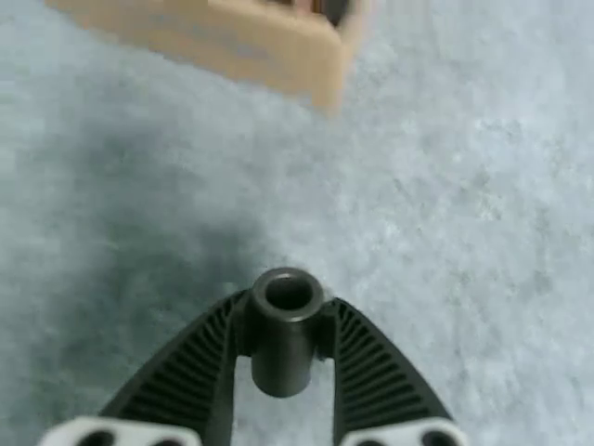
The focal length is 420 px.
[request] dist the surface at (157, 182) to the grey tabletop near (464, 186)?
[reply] about 13.9 centimeters
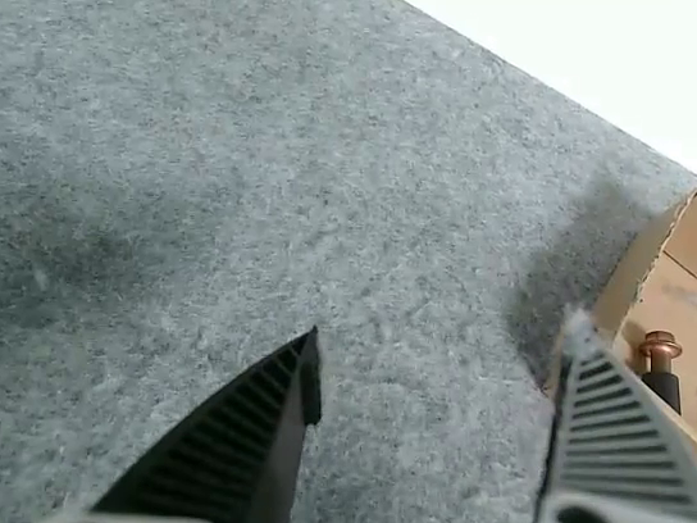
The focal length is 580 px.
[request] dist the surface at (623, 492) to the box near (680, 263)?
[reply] about 32.5 centimeters
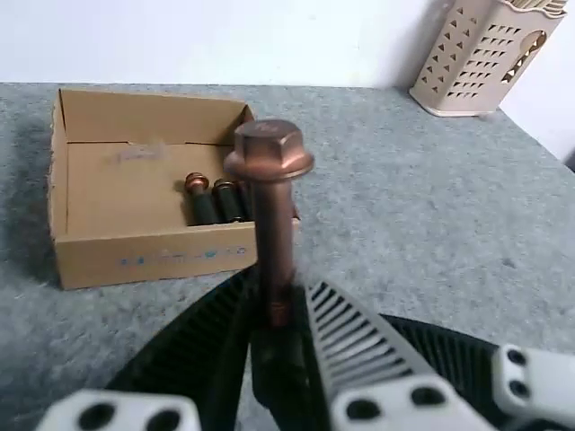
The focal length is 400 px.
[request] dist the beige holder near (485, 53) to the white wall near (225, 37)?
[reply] about 33.0 centimeters
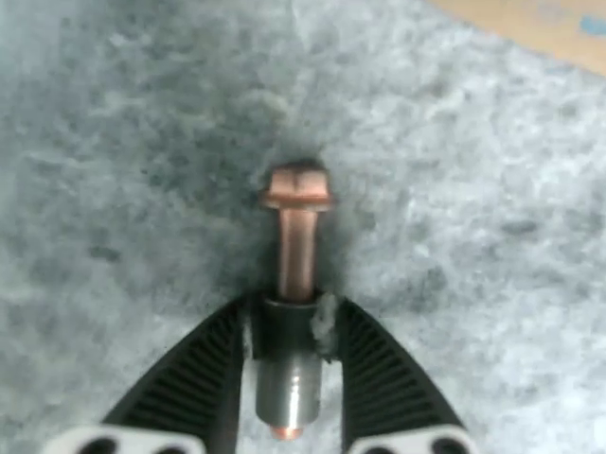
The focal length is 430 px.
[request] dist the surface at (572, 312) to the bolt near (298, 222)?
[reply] about 7.6 centimeters
